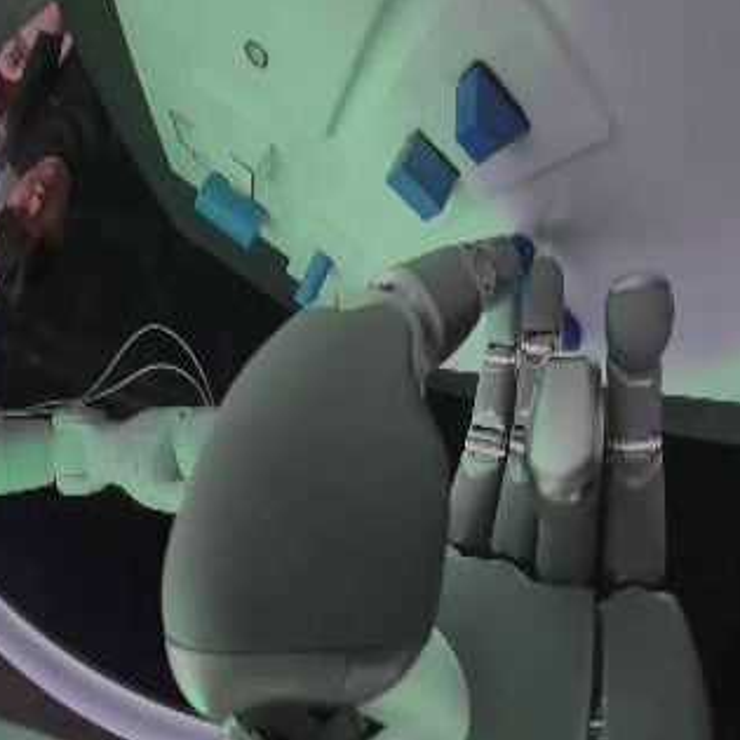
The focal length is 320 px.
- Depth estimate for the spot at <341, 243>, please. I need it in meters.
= 0.232
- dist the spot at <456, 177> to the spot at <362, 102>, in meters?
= 0.046
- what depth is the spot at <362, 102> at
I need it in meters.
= 0.110
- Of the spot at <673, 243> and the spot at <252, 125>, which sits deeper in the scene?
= spot at <252, 125>
